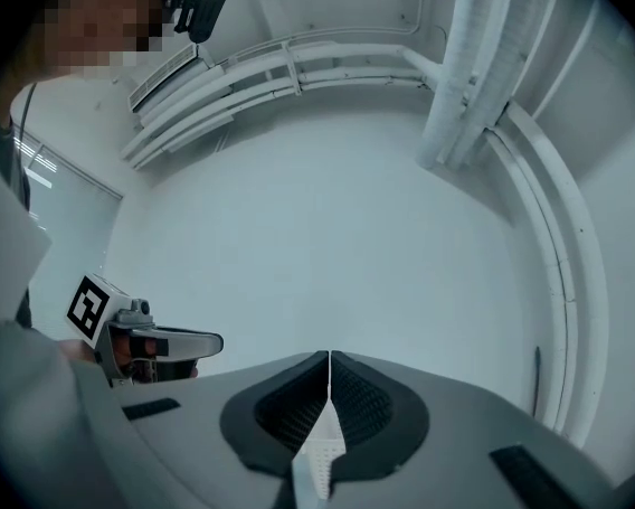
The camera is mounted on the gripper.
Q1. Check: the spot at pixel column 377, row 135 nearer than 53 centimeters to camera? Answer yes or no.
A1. no

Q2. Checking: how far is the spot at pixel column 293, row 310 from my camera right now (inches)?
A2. 31.1 inches from the camera.

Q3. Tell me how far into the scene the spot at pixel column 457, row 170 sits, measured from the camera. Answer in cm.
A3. The spot at pixel column 457, row 170 sits about 85.3 centimeters away.

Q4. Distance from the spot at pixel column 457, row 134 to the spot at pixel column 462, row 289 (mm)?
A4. I'd say 848 millimeters.

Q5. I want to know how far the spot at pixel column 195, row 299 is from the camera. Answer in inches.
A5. I'd estimate 37.0 inches.

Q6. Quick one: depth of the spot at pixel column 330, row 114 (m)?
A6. Around 1.234 meters.

